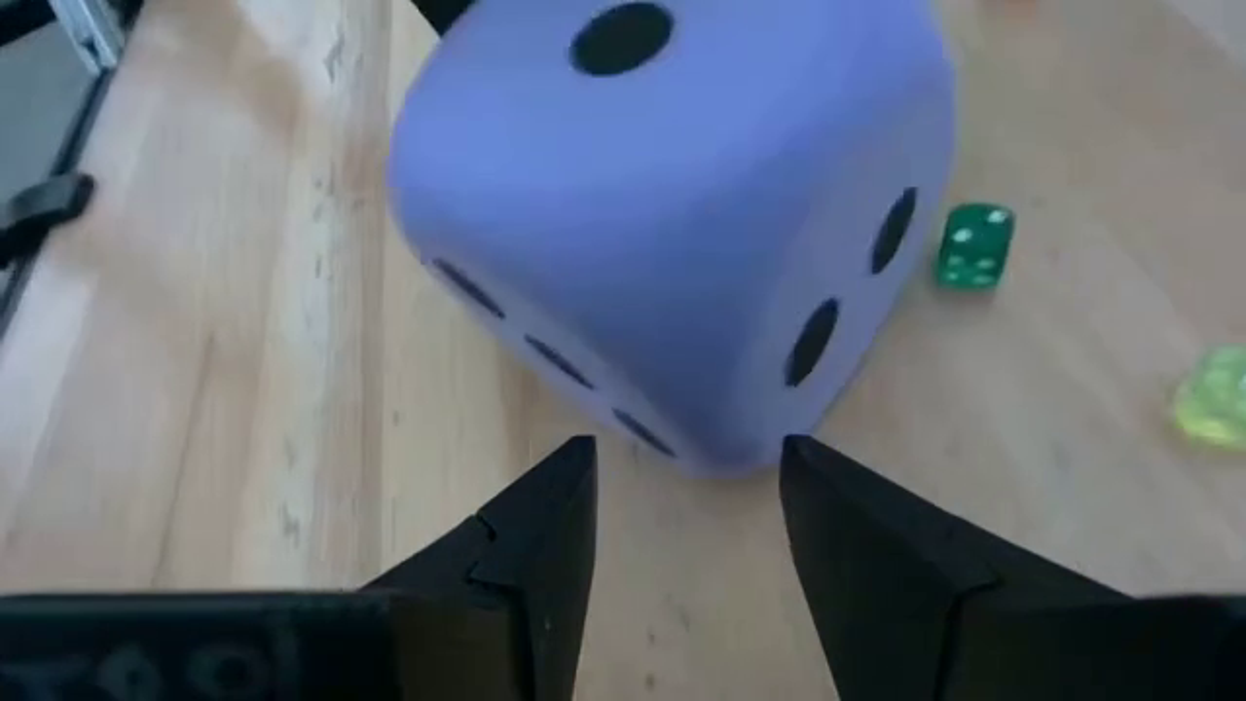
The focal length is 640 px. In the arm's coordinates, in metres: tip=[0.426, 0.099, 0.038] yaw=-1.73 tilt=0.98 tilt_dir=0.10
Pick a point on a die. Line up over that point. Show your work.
Die: at (670, 232)
Going straight down, the gripper lands at: (688, 464)
Offset right in the image: about 0.010 m, ignoring height (the point only appears left of the landing spot because of the viewpoint)
Offset up in the image: about 0.014 m
Image right, in the arm's axes = (cos(yaw), sin(yaw)) = (cos(-1.73), sin(-1.73)) = (-0.159, -0.987)
Image up, in the arm's axes = (-sin(yaw), cos(yaw)) = (0.987, -0.159)
Move = offset right * image right + offset up * image up = 0.010 * (-0.159, -0.987) + 0.014 * (0.987, -0.159) = (0.012, -0.012) m
Goal = tip + move = (0.426, 0.099) + (0.012, -0.012) = (0.438, 0.087) m
Distance to move = sqrt(0.012^2 + (-0.012)^2) = 0.017 m
Lined up to begin with (within 0.02 m)? 0.017 < 0.02, so yes
